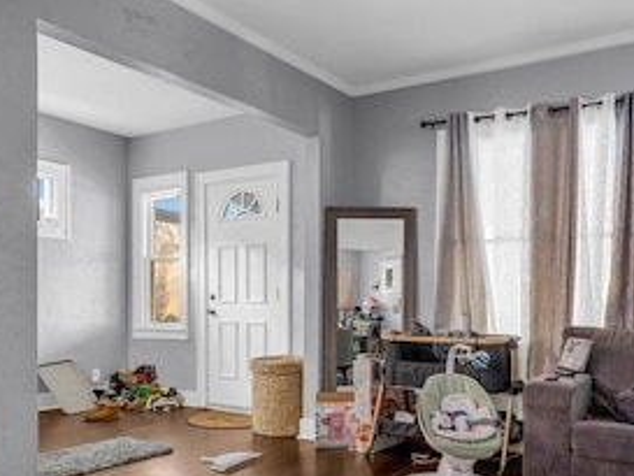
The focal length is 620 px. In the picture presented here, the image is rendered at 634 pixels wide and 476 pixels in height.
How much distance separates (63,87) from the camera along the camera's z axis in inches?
199

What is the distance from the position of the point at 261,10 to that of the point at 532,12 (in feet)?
4.94

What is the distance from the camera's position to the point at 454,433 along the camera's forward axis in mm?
2797

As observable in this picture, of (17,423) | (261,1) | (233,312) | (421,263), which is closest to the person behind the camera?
(17,423)

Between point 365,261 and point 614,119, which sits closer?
point 614,119

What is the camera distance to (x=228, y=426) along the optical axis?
4.72 m

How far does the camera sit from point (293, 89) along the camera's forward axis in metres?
4.26

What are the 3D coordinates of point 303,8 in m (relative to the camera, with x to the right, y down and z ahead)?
(-0.04, -1.24, 3.60)

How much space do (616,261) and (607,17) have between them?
1376 mm

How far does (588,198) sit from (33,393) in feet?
10.1

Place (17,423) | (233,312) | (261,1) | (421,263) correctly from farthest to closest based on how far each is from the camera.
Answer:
(233,312), (421,263), (261,1), (17,423)

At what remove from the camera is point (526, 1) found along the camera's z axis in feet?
10.9

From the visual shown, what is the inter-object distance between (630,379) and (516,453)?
0.91 meters

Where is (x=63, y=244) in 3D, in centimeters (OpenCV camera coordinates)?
(-215, 11, 585)

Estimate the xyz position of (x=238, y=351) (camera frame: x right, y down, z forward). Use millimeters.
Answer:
(-641, 1009, 5418)

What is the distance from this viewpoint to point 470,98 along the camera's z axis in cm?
425

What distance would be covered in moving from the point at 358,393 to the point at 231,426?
4.17ft

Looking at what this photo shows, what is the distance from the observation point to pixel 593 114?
3.64m

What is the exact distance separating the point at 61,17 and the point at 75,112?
2.88m

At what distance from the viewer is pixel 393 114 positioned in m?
4.60

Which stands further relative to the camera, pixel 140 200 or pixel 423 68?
pixel 140 200

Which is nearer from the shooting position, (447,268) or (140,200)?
(447,268)

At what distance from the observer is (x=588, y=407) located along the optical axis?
118 inches
